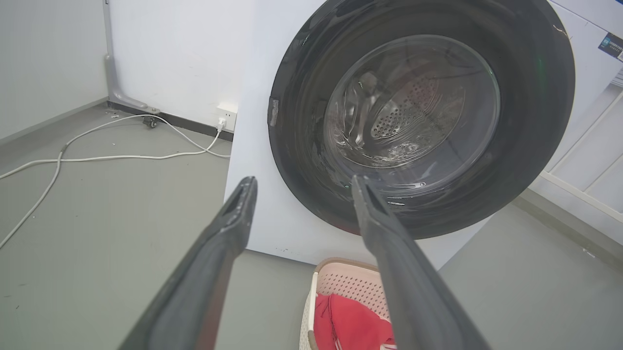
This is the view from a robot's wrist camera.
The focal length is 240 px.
pixel [128, 83]/pixel [65, 169] farther from lens: Pixel [128, 83].
the basket camera depth: 61.7 cm.
